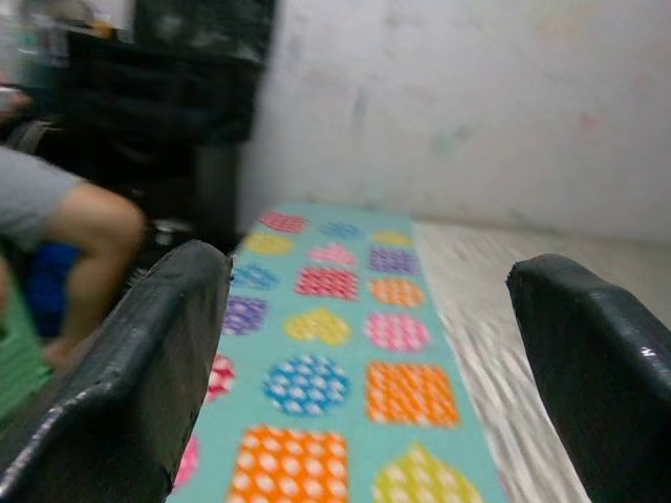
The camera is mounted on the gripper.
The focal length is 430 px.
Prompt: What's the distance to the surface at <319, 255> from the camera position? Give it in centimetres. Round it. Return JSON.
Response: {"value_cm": 109}

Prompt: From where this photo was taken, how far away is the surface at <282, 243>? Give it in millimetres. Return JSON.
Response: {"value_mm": 1130}

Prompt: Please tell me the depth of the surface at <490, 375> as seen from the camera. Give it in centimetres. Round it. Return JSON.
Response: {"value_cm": 71}

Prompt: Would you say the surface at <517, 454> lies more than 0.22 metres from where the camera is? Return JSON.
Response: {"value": true}

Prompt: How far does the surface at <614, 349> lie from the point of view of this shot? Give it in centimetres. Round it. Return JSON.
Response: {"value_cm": 7}

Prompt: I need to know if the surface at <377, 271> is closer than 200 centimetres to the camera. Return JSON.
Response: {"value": true}

